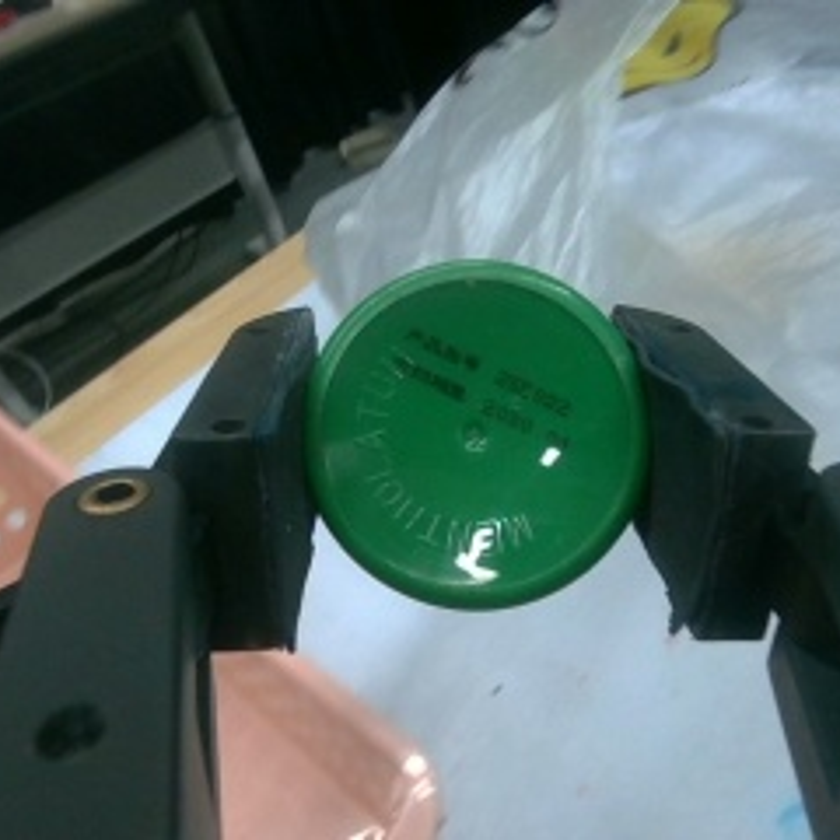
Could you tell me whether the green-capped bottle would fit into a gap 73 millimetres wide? yes
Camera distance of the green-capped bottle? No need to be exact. 99 millimetres
